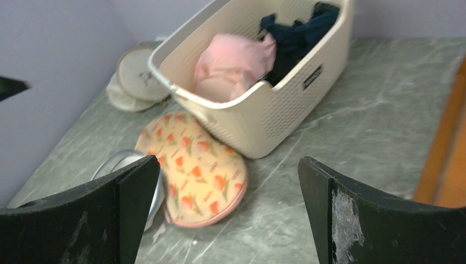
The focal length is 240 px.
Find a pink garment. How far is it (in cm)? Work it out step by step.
Position in the image: (237, 60)
Edges: (195, 68), (272, 67)
Size in pixels = √((272 − 195)² + (68 − 67)²) = 77 px
Physical size ≈ 16.6 cm
Distance from the camera = focal length × physical size ÷ size in pixels = 240 × 16.6 ÷ 77 = 51.7 cm
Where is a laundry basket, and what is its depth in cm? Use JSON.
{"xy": [251, 122], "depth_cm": 38.0}
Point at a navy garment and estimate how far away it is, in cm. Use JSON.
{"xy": [297, 38], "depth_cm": 50.2}
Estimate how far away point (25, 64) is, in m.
0.657
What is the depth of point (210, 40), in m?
0.531
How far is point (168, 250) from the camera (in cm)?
44.4
